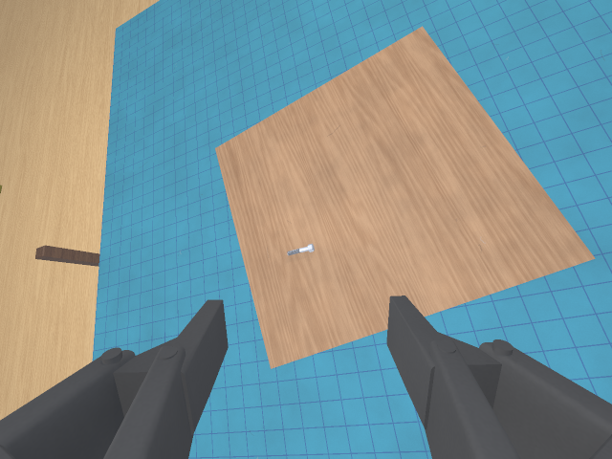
**Question:** depth from camera for the bolt at pixel (301, 250)
Roughly is fine.
**Answer:** 30 cm from the camera.

**Question:** What distance is the spot at pixel (346, 134) from the camera at? Roughly is fine.
**Answer:** 32 cm from the camera.

**Question:** Tell me: the spot at pixel (374, 2) or the spot at pixel (360, 306), which is nearer the camera?
**Answer:** The spot at pixel (360, 306) is closest.

**Question:** depth of the spot at pixel (418, 226)
Roughly is fine.
**Answer:** The depth is 27 cm.

**Question:** depth of the spot at pixel (491, 130)
Roughly is fine.
**Answer:** Somewhere near 26 cm.

**Question:** In this picture, how far from the camera is the spot at pixel (559, 69)? Roughly is fine.
**Answer:** About 26 cm from the camera.

